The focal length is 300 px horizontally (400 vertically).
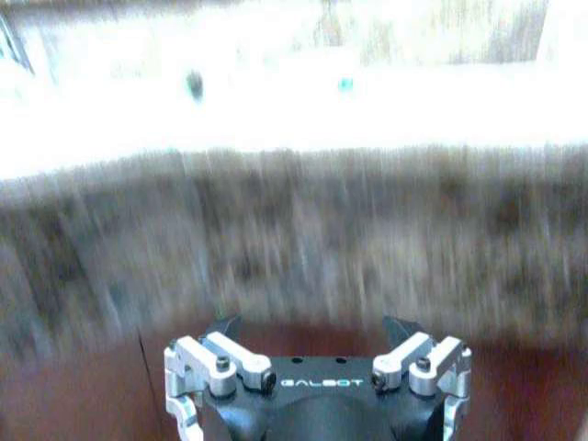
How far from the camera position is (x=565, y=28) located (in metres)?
0.53
